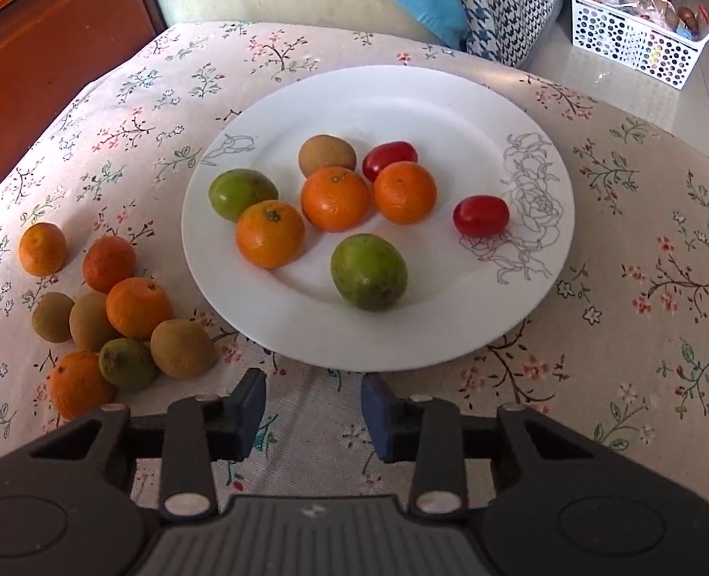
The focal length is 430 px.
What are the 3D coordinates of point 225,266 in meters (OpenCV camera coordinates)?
(-0.061, -0.010, 0.197)

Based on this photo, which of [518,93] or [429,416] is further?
[518,93]

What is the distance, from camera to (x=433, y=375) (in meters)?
0.173

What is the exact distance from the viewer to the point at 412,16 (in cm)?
28.3

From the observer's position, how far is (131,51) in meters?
0.369

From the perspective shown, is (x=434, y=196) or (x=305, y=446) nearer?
(x=305, y=446)

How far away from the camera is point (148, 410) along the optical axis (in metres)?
0.173

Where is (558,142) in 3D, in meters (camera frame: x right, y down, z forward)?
(0.129, -0.088, 0.234)

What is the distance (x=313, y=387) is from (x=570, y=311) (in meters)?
0.123

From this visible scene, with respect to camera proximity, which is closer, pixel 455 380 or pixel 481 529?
pixel 481 529

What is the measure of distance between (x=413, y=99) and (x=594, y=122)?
0.415ft

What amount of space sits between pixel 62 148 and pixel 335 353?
1.013ft

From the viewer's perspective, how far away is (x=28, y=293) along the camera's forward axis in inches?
8.58

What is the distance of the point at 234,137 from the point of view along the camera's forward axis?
0.242 meters

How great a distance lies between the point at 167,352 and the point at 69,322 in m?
0.075

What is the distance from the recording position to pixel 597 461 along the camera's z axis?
6.5 cm

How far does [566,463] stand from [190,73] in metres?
0.378

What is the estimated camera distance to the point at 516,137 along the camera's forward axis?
0.726ft

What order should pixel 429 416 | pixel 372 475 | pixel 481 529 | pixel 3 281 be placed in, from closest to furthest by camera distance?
pixel 481 529, pixel 429 416, pixel 372 475, pixel 3 281

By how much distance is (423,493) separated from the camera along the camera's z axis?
6.1 centimetres

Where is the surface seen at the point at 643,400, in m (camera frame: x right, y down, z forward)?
(0.132, 0.051, 0.156)

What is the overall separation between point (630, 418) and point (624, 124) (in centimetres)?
20.2

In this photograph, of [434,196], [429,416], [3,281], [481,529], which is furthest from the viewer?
[3,281]
